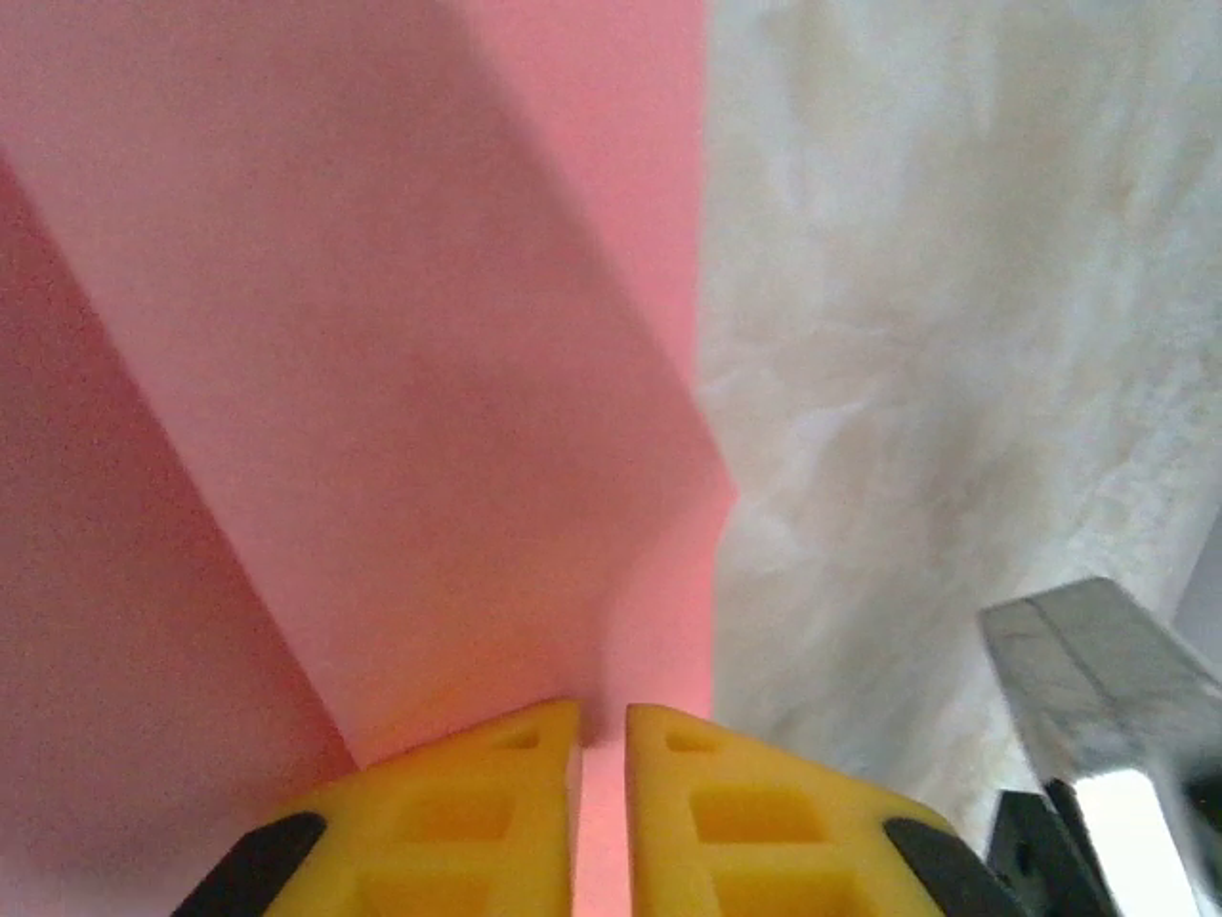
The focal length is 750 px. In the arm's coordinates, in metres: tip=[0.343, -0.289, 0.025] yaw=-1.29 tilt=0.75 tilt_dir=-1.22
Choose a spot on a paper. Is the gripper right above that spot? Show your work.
Paper: at (382, 363)
Going straight down, the gripper lands at: (562, 706)
Offset right in the picture ≈ -0.020 m
Offset up in the picture ≈ 0.050 m
Picture right, in the arm's axes = (cos(yaw), sin(yaw)) = (cos(-1.29), sin(-1.29)) = (0.277, -0.961)
Picture up, in the arm's axes = (-sin(yaw), cos(yaw)) = (0.961, 0.277)
Move = offset right · picture right + offset up · picture up = -0.020 · (0.277, -0.961) + 0.050 · (0.961, 0.277) = (0.043, 0.033) m
Target = tip + move = (0.343, -0.289) + (0.043, 0.033) = (0.386, -0.256) m
Length of the move = √(0.043² + 0.033²) = 0.054 m
Lined up (within 0.02 m)? 0.054 ≥ 0.02, so no
